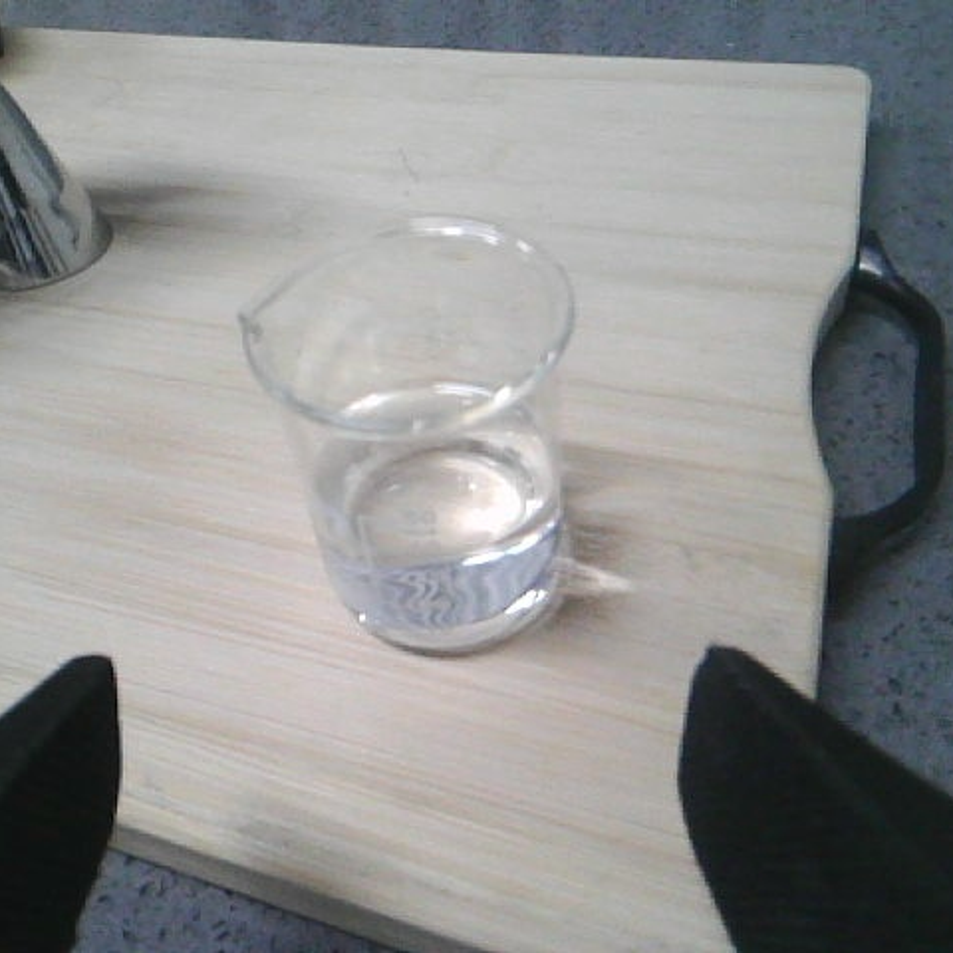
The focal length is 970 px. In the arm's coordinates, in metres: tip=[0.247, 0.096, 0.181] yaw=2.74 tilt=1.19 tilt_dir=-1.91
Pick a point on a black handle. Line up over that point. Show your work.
Black handle: at (856, 535)
Spot straight below the gripper: (470, 877)
Offset right in the image ≈ 0.077 m
Offset up in the image ≈ 0.060 m
Image right, in the arm's axes = (cos(yaw), sin(yaw)) = (cos(2.74), sin(2.74)) = (-0.920, 0.391)
Image up, in the arm's axes = (-sin(yaw), cos(yaw)) = (-0.391, -0.920)
Move = offset right × image right + offset up × image up = 0.077 × (-0.920, 0.391) + 0.060 × (-0.391, -0.920) = (-0.094, -0.025) m
Goal = tip + move = (0.247, 0.096) + (-0.094, -0.025) = (0.153, 0.071) m
Distance to move = √((-0.094)² + (-0.025)²) = 0.097 m
Lined up already (within 0.02 m)? 0.097 ≥ 0.02, so no
